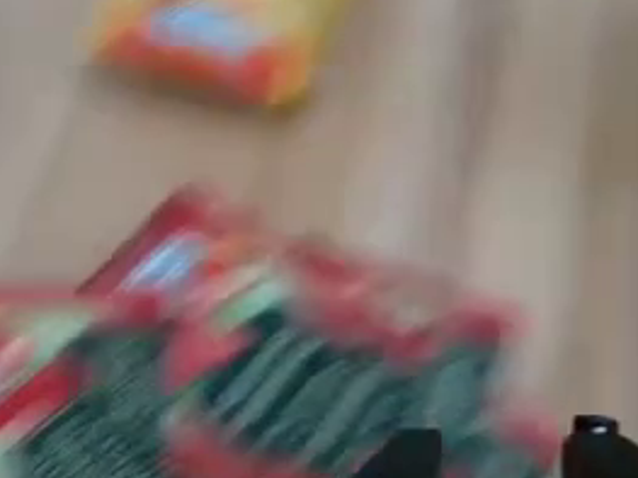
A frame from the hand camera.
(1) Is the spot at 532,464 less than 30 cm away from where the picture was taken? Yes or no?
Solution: yes
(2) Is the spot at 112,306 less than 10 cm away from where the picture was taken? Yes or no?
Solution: no
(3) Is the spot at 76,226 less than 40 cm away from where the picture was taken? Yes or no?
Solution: yes
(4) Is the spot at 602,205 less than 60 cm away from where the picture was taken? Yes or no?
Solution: yes
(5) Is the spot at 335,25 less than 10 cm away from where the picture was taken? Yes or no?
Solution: no
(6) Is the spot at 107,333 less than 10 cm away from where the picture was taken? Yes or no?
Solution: no
